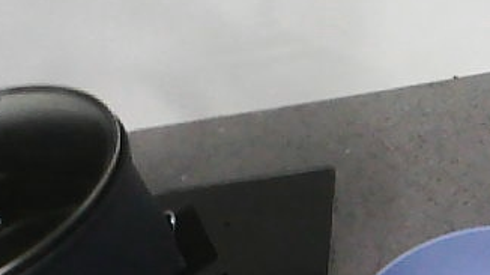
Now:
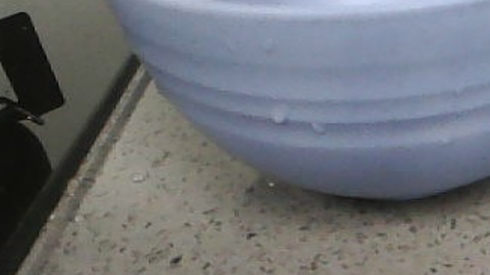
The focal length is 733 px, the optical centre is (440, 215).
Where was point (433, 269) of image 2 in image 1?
out of view
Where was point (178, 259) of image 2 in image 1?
out of view
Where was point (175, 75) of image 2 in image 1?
out of view
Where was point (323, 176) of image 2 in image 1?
out of view
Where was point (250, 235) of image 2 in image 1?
out of view
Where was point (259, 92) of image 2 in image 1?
out of view
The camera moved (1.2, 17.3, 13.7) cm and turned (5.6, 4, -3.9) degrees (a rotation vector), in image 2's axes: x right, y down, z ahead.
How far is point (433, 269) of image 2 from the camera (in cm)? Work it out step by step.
Match in image 1: out of view, so can't triangulate
Depth by eye ≈ 19.1 cm
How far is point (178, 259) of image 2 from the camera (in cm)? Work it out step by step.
Match in image 1: out of view, so can't triangulate
Depth by eye ≈ 19.9 cm
